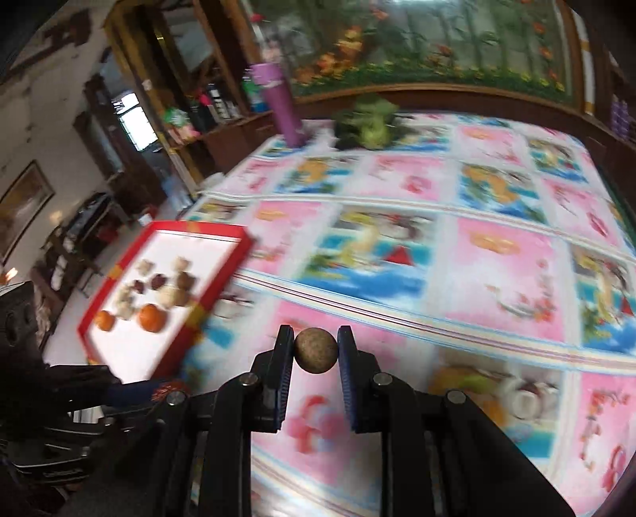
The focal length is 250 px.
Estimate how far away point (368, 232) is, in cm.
25.5
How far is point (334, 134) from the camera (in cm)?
39.3
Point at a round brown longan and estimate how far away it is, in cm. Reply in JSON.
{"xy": [315, 355], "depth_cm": 10.8}
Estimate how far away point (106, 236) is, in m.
2.883
